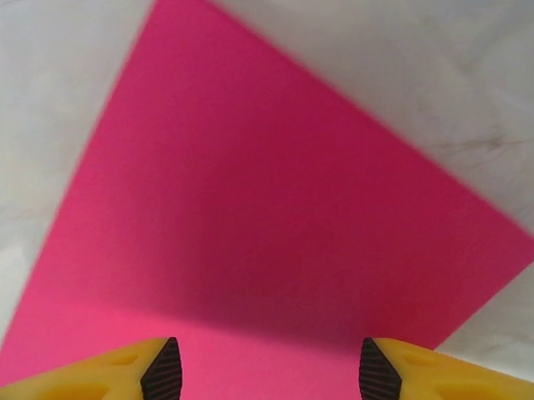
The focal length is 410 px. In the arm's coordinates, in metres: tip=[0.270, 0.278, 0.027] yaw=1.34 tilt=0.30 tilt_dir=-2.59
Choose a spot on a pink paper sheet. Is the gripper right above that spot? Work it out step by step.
Pink paper sheet: pixel (246, 220)
Spot straight below the gripper: (281, 327)
Gap right in the picture ≈ -0.008 m
Gap up in the picture ≈ 0.030 m
Picture right, in the arm's axes = (cos(yaw), sin(yaw)) = (cos(1.34), sin(1.34)) = (0.229, 0.973)
Picture up, in the arm's axes = (-sin(yaw), cos(yaw)) = (-0.973, 0.229)
Move = gap right * picture right + gap up * picture up = -0.008 * (0.229, 0.973) + 0.030 * (-0.973, 0.229) = (-0.031, -0.001) m
New position = tip + move = (0.270, 0.278) + (-0.031, -0.001) = (0.239, 0.277) m
Distance to move = sqrt((-0.031)^2 + (-0.001)^2) = 0.031 m
Lined up (within 0.02 m)? 0.031 >= 0.02, so no
